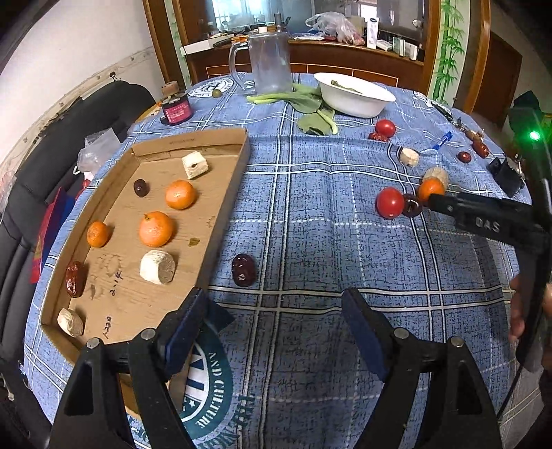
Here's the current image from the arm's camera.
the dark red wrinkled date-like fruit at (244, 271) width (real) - 1.9 cm.
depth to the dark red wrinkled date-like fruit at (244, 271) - 16.4 cm.
